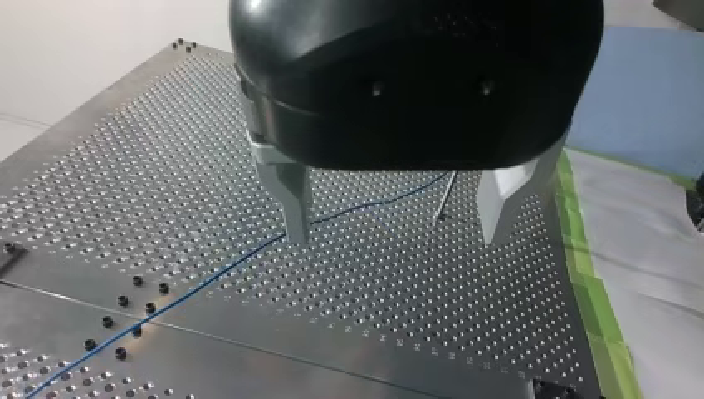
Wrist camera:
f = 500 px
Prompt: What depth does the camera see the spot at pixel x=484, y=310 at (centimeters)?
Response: 63.3 cm.

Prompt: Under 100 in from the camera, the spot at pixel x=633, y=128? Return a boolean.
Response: True

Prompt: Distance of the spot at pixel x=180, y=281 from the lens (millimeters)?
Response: 566 mm.

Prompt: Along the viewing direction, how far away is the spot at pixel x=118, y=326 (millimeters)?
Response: 505 mm.

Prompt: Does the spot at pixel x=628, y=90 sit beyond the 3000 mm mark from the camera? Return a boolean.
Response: False

